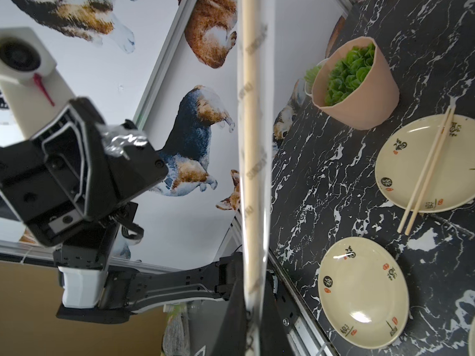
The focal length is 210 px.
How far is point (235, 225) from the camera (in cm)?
76.5
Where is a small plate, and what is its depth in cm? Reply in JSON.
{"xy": [363, 290], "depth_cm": 34.7}
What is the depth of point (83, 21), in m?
0.465
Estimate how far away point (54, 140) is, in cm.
12.7
